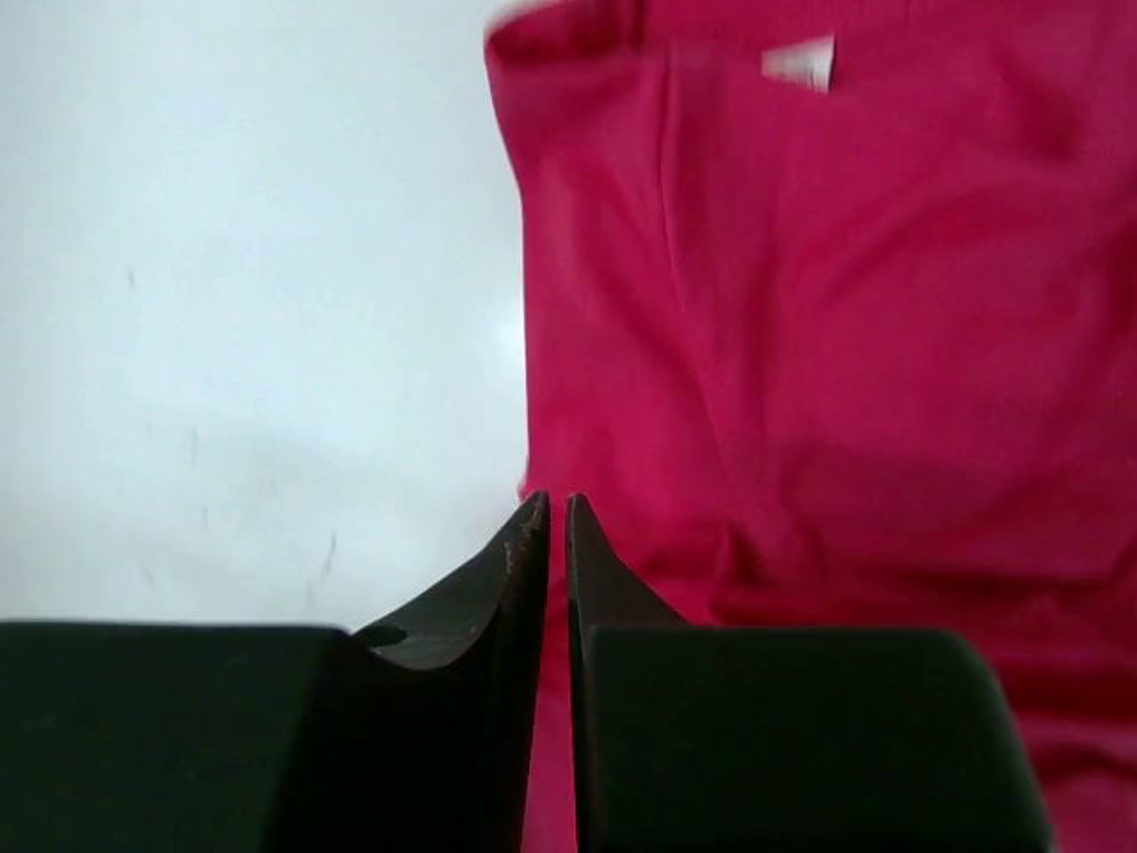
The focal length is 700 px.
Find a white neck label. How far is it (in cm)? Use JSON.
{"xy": [800, 63], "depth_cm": 21.3}
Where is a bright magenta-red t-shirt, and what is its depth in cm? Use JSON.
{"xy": [835, 320], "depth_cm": 21.0}
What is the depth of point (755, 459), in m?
0.224
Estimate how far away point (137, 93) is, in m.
0.358
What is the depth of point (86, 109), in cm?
37.8
